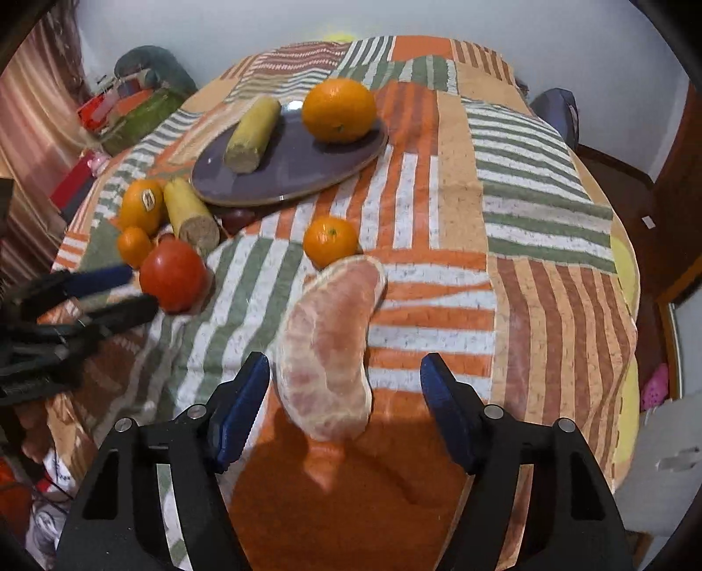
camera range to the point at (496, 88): 29.1 centimeters
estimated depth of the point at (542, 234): 15.8 centimeters
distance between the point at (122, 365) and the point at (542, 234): 32.3 centimeters
